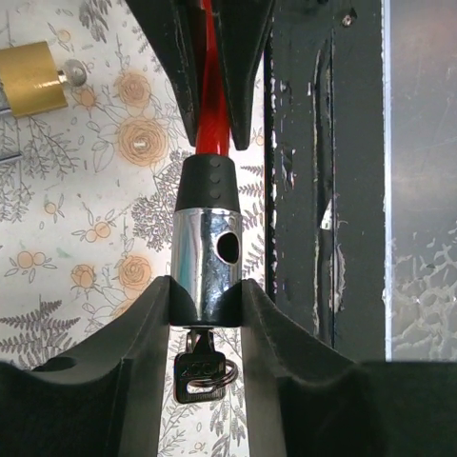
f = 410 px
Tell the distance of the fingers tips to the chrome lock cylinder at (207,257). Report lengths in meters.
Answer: 0.019 m.
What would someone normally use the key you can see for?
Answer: It is normally used to open or close a lock.
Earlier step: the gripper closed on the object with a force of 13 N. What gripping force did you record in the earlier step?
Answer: 13 N
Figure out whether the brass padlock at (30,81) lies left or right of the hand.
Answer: Left.
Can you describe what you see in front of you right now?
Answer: My gripper is around a shiny metal lock that has a key in its end and is joined to a red cable. Beneath it is a pale surface printed with flowers and ferns, with a brass-coloured padlock off to the left. On the right there is a scuffed dark frame beside a translucent panel.
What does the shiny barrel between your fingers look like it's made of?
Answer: Polished, chrome-like metal
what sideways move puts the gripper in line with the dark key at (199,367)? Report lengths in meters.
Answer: 0.002 m left.
